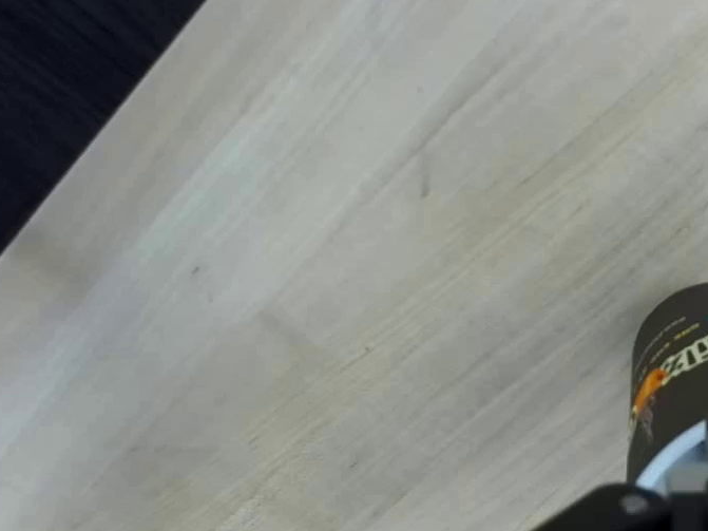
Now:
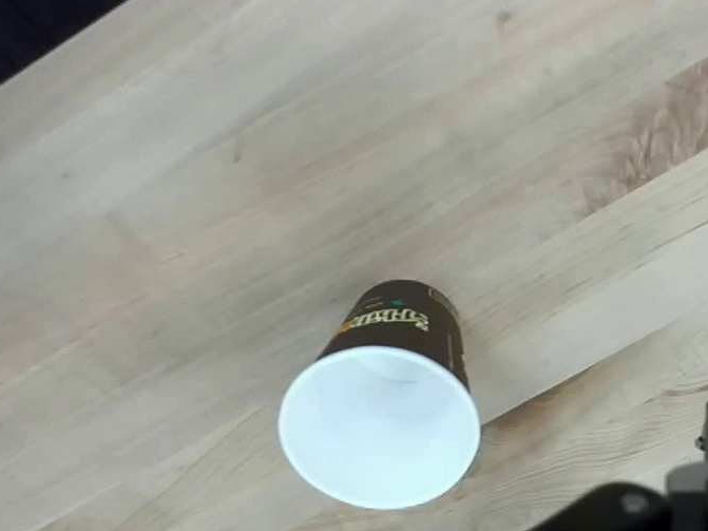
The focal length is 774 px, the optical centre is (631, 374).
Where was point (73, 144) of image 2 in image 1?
[197, 222]
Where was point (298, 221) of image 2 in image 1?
[523, 267]
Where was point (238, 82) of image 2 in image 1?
[411, 69]
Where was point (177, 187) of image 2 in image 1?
[349, 254]
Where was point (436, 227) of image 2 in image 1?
out of view
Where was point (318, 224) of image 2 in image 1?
[552, 265]
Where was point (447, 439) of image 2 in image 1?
out of view
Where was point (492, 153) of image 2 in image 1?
out of view
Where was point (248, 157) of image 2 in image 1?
[441, 186]
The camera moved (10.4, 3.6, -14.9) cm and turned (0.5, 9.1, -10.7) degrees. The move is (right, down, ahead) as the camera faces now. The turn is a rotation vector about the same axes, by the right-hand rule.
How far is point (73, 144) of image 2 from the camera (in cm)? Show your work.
Match in image 1: (197, 222)
Lens distortion: small
With the camera's turn undone = (197, 222) rotated by (-0.5, -9.1, 10.7) degrees = (61, 115)
Disparity in y = 115 - 144 = -29 px
Pixels from centre = 115 - 374 = -259 px
Depth = (focal length * move down - pixels from centre * move ahead) / disparity = (774 * 3.6 - (-259) * (-14.9)) / (-29) = (2786.4 - 3859.1) / (-29) = -1072.7 / (-29) = 37.0 cm
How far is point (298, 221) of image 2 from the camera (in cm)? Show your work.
Match in image 1: (523, 267)
Lens distortion: small
With the camera's turn undone = (523, 267) rotated by (-0.5, -9.1, 10.7) degrees = (417, 240)
Disparity in x = 417 - 298 = 119 px
Pixels from centre = 417 - 631 = -214 px
Depth = (focal length * move right - pixels from centre * move ahead) / disparity = (774 * 10.4 - (-214) * (-14.9)) / 119 = (8049.6 - 3188.6) / 119 = 4861 / 119 = 40.8 cm
